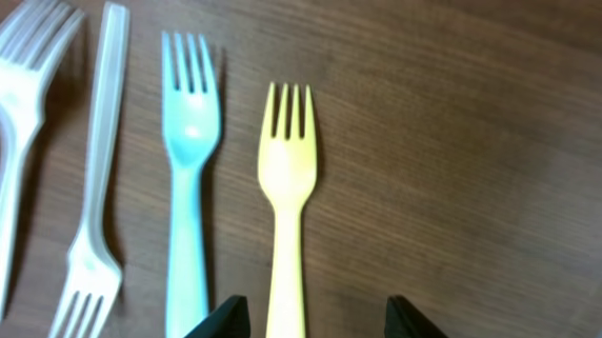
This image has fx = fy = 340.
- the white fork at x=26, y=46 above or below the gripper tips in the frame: Above.
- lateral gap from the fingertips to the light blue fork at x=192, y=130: 5.7cm to the left.
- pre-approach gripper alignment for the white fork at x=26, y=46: 12.1cm to the left; 6.4cm up.
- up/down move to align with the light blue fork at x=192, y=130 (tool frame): 2.9cm up.
